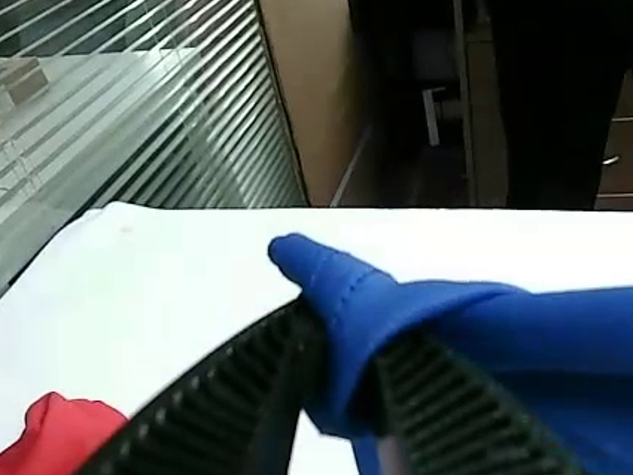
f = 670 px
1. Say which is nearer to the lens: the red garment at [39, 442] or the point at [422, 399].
the point at [422, 399]
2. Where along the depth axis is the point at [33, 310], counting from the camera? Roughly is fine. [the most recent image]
about 676 millimetres
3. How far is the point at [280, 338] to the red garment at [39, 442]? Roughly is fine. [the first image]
about 385 millimetres
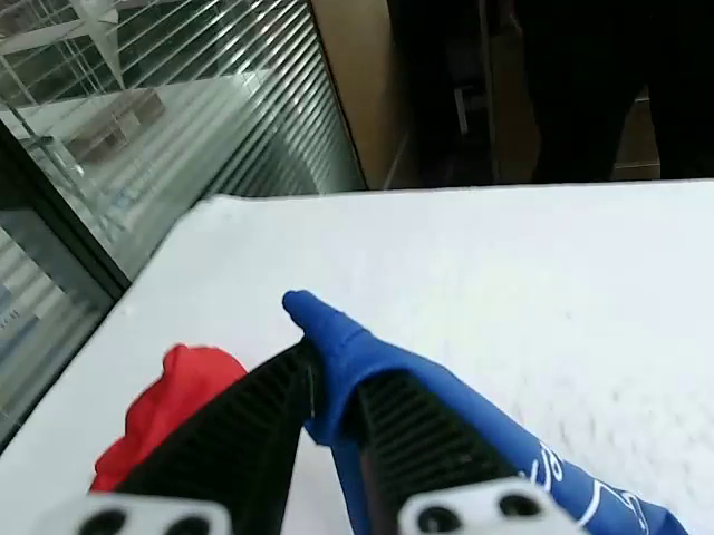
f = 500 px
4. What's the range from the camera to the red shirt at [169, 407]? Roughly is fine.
about 422 millimetres
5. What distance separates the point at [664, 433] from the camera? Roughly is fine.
about 361 millimetres
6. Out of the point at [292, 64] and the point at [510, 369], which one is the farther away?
the point at [292, 64]
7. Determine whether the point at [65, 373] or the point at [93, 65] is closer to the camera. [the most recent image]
the point at [65, 373]
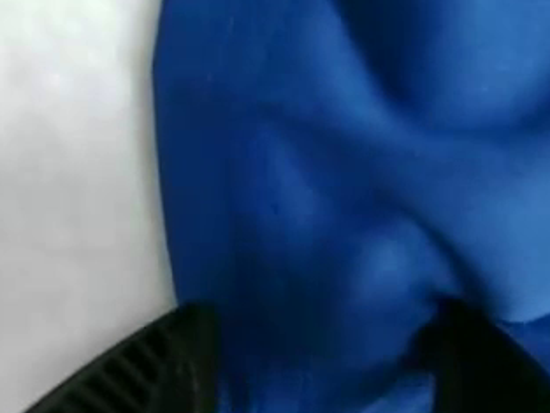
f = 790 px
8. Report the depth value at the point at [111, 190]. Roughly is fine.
about 124 millimetres
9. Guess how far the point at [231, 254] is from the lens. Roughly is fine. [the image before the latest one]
about 660 millimetres
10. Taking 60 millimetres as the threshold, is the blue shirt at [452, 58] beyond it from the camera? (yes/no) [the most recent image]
yes
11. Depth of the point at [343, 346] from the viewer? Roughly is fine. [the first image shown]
about 121 millimetres
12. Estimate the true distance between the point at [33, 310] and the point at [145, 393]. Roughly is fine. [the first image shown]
about 190 millimetres
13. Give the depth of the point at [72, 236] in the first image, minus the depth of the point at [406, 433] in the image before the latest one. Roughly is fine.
687 millimetres
